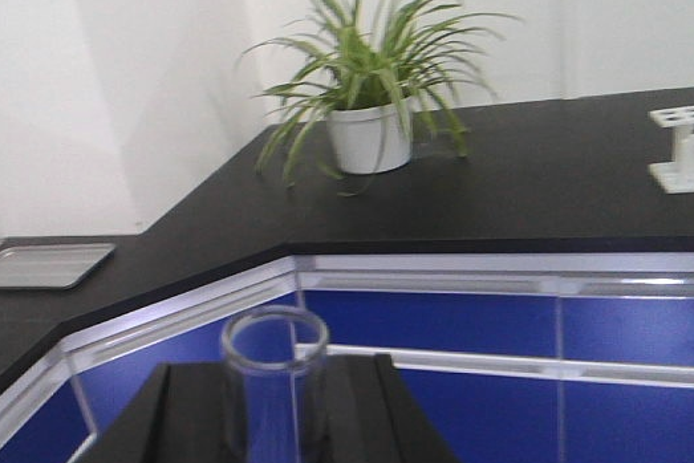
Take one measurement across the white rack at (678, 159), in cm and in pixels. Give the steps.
Physical size ~ 12.9 cm
Edge pixels: (678, 108), (678, 193)
Apparent size = 193 - 108 = 85 px
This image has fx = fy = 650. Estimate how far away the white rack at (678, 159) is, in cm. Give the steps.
Distance from the camera = focal length * physical size / apparent size = 650 * 12.9 / 85 = 98.6 cm
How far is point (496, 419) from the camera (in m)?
1.054
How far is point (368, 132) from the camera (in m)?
1.187
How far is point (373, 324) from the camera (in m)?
1.052
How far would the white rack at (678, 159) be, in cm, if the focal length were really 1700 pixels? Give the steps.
Distance from the camera = focal length * physical size / apparent size = 1700 * 12.9 / 85 = 258.0 cm
